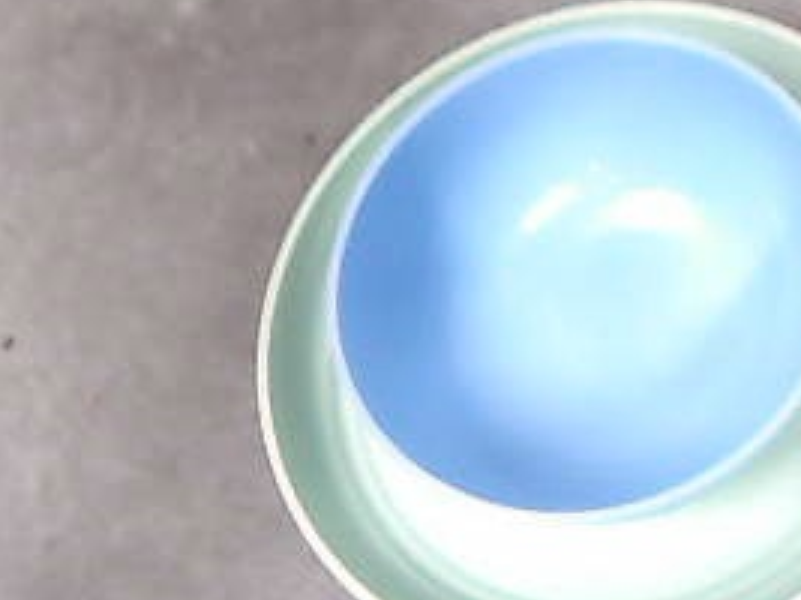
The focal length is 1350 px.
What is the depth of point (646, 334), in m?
0.39
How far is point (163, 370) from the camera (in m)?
0.43
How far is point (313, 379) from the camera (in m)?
0.40
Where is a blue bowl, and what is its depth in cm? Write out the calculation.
Position in the image: (595, 271)
Edge pixels: (591, 34), (591, 511)
Apparent size = 511 - 34 = 477 px
Real size: about 12.9 cm
Distance from the camera = focal length * real size / apparent size = 1350 * 12.9 / 477 = 36.5 cm
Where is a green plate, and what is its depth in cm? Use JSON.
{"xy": [544, 595], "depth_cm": 37.7}
